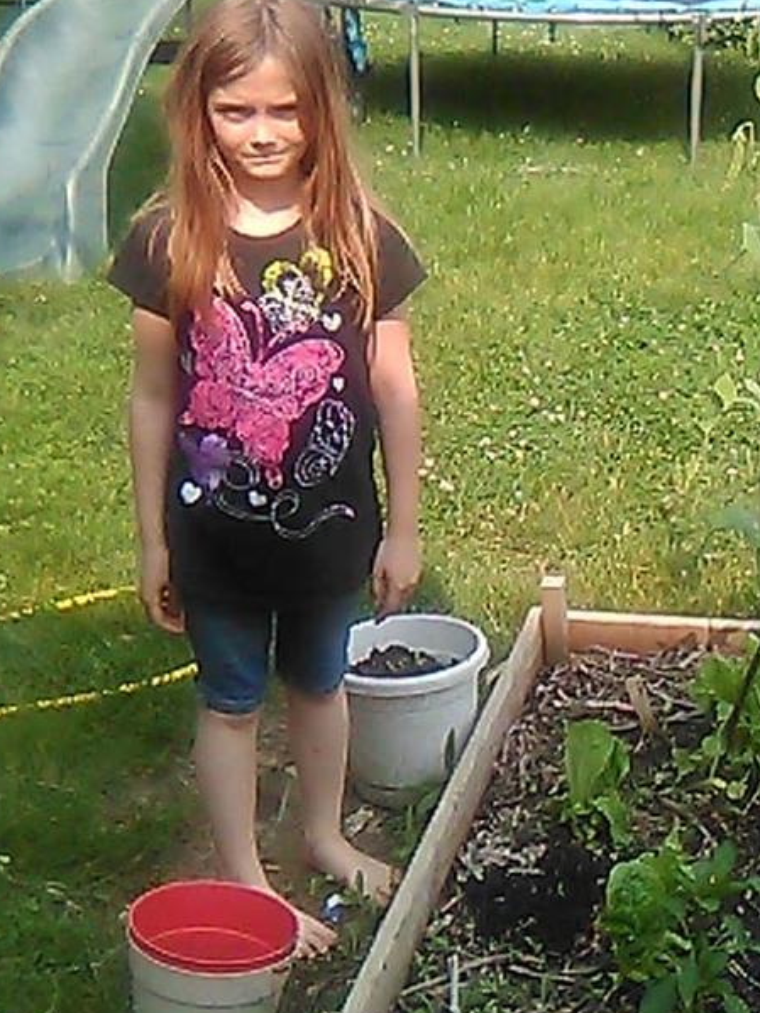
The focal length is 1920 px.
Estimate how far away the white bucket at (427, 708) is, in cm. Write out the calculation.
Edge pixels: (412, 612), (412, 801)
Real span ≈ 31.5 cm
Span in pixels = 801 - 612 = 189 px
Depth = focal length · real span / span in pixels = 1920 · 31.5 / 189 = 320.0 cm
